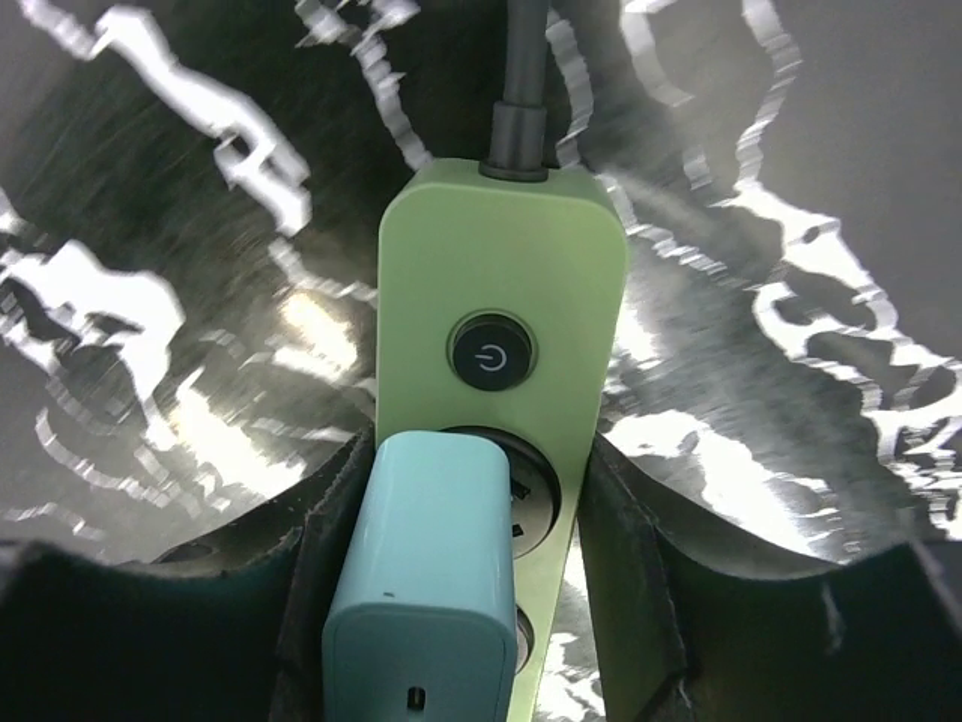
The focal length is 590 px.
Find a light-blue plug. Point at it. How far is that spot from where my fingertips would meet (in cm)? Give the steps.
Where the fingertips would meet: pixel (479, 444), depth: about 14.9 cm
Light-blue plug: pixel (423, 623), depth: about 7.8 cm
Ahead = object depth - fingertip depth = 7.8 - 14.9 = -7.1 cm
Right of the fingertips: about -0.7 cm
Down from the fingertips: about 1.5 cm
Distance = sqrt(ahead^2 + right^2 + down^2) = sqrt((-7.1)^2 + (-0.7)^2 + 1.5^2) = 7.3 cm
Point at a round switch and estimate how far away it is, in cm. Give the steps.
Location: (492, 354)
Edges: (451, 352), (532, 352)
Size in pixels = 532 - 451 = 81 px
Real size: about 1.5 cm
Depth = focal length * real size / size in pixels = 590 * 1.5 / 81 = 10.9 cm
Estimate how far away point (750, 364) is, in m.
0.154
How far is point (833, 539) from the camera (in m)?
0.184
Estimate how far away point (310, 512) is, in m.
0.101
